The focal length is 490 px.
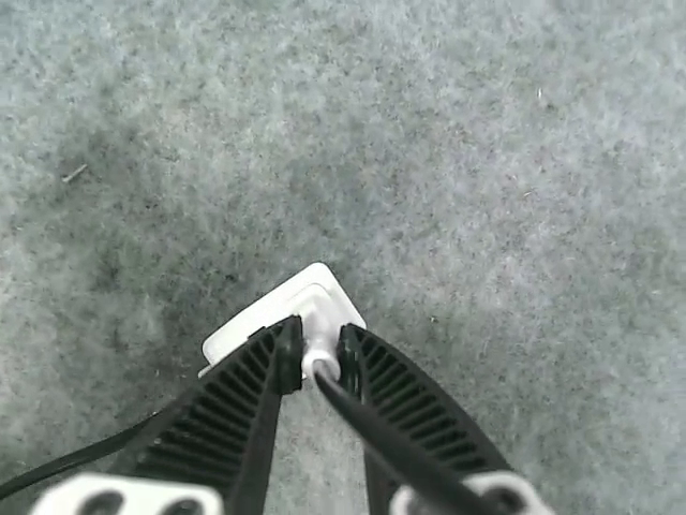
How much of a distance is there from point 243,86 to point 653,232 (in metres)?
0.18

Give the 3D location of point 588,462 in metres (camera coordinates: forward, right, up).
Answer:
(0.191, 0.098, -0.083)

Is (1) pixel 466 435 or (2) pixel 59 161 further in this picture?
(2) pixel 59 161

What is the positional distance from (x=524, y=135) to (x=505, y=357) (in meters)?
0.09

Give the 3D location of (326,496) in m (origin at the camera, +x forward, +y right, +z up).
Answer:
(0.187, -0.004, -0.093)

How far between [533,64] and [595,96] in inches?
1.14

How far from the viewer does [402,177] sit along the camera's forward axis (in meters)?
0.20

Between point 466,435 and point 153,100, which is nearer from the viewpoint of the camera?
point 466,435

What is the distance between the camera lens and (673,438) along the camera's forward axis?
0.635 ft

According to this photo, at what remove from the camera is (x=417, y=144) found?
0.644ft

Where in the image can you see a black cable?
[379, 430]

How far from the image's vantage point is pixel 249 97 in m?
0.20

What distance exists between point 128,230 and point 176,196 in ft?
0.08

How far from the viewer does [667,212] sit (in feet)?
0.66

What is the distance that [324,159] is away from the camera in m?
0.20

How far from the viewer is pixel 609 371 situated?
19.4 centimetres

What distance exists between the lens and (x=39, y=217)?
19.3 centimetres
